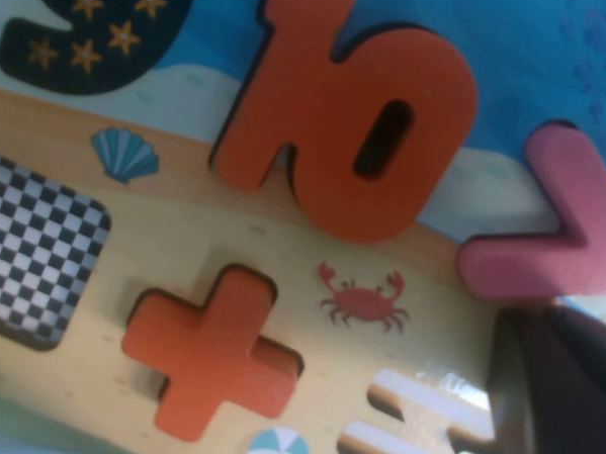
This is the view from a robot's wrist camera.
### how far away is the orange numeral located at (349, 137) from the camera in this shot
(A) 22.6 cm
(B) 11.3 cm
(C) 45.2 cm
B

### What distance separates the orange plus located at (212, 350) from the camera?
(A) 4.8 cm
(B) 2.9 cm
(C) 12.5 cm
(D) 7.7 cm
C

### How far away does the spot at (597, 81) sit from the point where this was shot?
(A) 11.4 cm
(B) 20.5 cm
A

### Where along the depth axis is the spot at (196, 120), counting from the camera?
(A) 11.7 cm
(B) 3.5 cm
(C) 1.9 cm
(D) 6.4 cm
A

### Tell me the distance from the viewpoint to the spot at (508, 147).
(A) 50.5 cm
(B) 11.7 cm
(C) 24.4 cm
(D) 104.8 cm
B

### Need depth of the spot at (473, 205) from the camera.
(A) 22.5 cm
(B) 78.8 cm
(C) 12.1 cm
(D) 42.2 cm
C

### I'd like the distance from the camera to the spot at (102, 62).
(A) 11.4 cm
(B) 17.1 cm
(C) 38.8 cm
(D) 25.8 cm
A

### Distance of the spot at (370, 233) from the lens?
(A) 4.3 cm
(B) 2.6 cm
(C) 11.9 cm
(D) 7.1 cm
C

